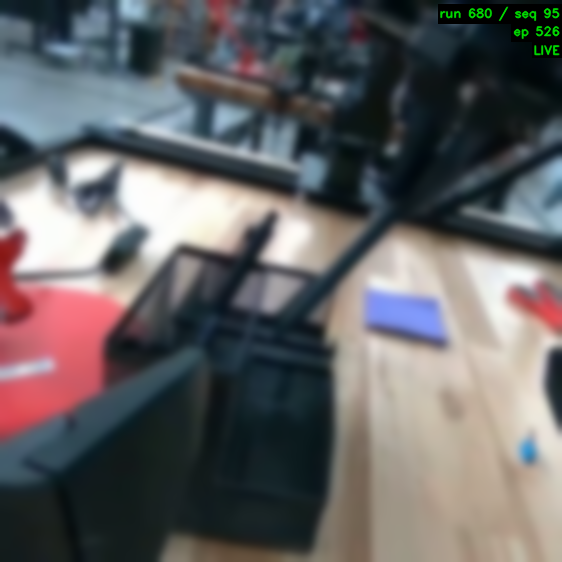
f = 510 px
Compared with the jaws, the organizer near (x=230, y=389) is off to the left.
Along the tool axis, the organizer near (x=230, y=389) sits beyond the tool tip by 8.9 cm.
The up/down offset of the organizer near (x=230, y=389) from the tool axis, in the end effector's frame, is 5.9 cm down.
